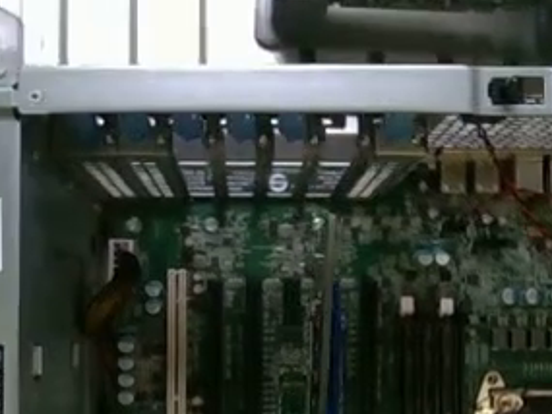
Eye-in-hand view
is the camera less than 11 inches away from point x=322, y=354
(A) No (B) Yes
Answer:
(A)
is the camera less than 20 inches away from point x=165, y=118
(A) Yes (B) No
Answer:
(A)
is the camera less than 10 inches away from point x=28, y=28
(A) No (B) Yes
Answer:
(A)
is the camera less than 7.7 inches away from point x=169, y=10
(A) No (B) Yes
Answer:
(A)
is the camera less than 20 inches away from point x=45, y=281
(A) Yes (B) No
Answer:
(A)
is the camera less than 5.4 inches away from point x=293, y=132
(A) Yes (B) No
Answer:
(B)
